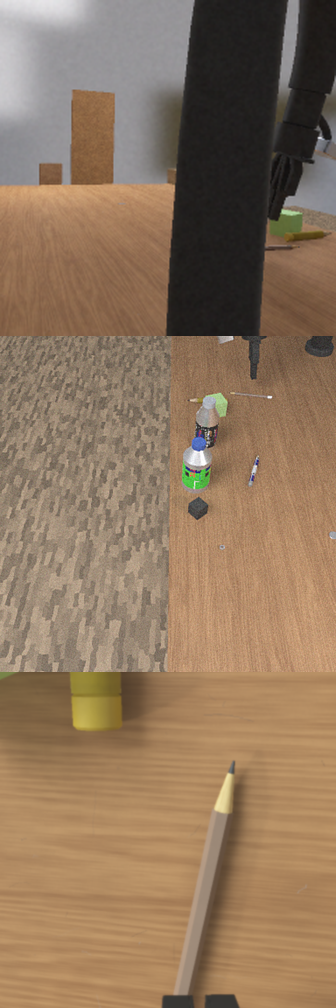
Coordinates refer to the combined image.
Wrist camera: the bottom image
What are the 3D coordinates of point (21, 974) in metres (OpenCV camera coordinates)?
(-0.064, 0.059, 0.206)

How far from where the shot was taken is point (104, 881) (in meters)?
0.18

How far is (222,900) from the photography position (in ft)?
0.58

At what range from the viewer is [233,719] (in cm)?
15.5

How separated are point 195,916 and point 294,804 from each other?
0.05m

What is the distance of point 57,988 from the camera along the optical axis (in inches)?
8.06

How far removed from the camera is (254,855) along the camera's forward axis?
0.17m

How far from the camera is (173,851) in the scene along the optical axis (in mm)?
174

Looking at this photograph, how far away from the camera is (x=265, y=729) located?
0.15 m

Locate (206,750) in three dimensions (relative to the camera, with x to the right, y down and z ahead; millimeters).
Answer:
(13, -30, 160)

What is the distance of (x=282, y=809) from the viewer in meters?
0.16
